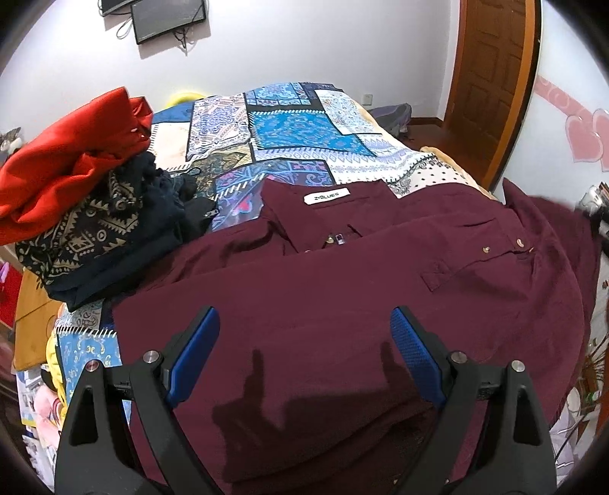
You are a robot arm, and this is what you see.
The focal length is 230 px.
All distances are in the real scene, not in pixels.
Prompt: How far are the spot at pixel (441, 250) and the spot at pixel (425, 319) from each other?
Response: Approximately 8 cm.

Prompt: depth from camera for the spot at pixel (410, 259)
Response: Its depth is about 23 cm.

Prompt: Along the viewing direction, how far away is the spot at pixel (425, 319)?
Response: About 18 cm.

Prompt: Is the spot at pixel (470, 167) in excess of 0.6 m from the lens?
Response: yes

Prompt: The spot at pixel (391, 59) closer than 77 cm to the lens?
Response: no

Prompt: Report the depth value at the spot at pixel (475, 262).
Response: Its depth is about 19 cm.

